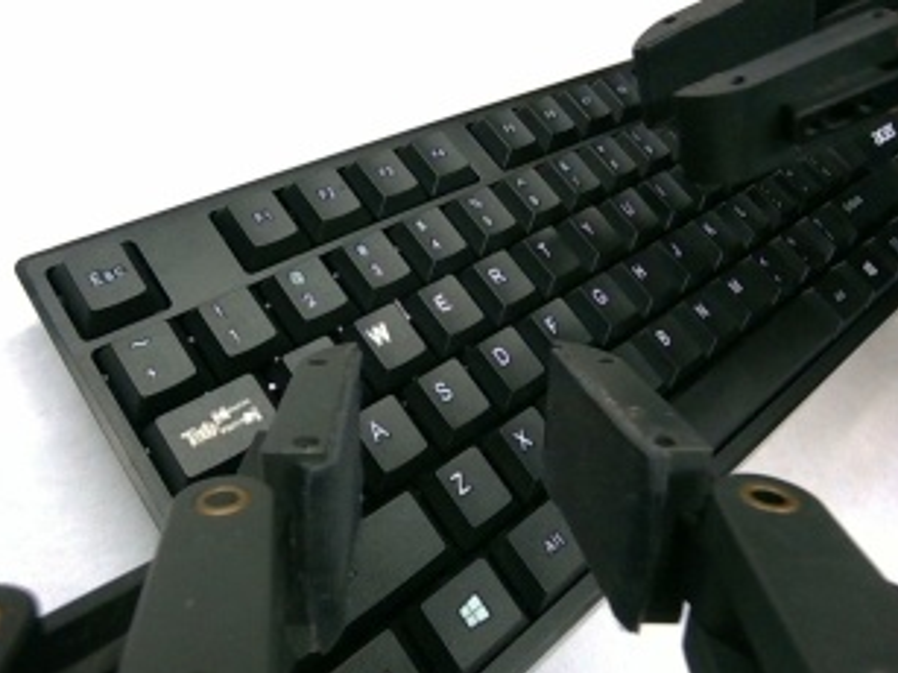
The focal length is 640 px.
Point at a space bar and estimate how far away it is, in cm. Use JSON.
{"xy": [750, 373], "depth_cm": 17.8}
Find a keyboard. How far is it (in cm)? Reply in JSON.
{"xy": [504, 232], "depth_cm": 17.3}
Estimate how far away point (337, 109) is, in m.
0.210
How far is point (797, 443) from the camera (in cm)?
19.4
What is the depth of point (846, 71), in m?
0.123
